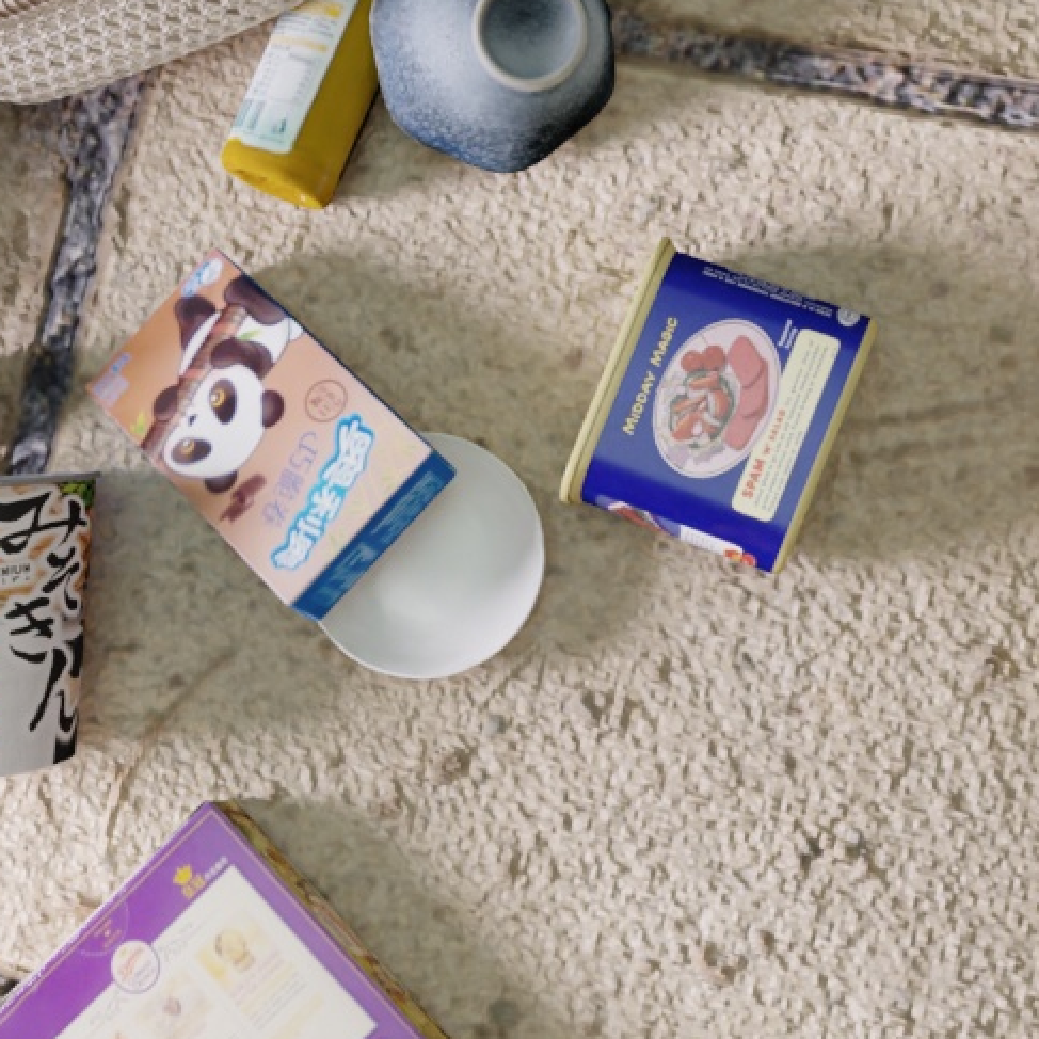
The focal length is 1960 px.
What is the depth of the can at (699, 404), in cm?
79.6
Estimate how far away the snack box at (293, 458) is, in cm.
83.4
